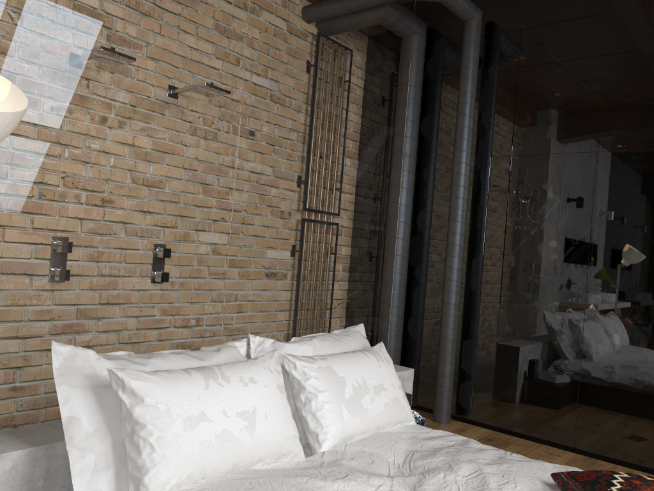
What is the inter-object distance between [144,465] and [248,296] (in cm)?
116

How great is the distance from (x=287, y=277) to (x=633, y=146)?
8.01ft

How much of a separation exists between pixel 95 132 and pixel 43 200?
0.32m

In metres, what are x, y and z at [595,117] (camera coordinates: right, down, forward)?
(1.81, -0.86, 3.82)

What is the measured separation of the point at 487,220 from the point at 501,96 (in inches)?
36.9

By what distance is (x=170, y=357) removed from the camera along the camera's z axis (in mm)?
2060

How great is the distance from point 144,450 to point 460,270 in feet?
9.70

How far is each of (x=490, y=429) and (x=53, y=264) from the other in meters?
3.31

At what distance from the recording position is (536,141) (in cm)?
407

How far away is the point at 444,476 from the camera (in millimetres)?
2051

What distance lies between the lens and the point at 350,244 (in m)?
3.34

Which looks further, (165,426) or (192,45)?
(192,45)

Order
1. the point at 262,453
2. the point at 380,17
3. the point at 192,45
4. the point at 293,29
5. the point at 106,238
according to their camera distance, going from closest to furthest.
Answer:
the point at 262,453 → the point at 106,238 → the point at 192,45 → the point at 293,29 → the point at 380,17

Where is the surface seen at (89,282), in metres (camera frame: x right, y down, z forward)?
(-0.89, 0.14, 2.11)

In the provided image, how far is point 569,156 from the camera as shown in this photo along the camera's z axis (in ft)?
12.8

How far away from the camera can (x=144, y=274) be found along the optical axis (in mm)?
2289

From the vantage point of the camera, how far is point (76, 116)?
6.69 feet

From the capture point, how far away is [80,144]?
2.06 metres

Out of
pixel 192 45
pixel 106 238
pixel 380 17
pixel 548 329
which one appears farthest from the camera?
pixel 548 329

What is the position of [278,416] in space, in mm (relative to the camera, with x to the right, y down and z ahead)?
(-174, 618, 2048)

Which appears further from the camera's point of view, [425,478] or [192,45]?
[192,45]

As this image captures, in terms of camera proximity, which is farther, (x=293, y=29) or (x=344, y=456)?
(x=293, y=29)

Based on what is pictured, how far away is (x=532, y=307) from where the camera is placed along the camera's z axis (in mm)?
4011
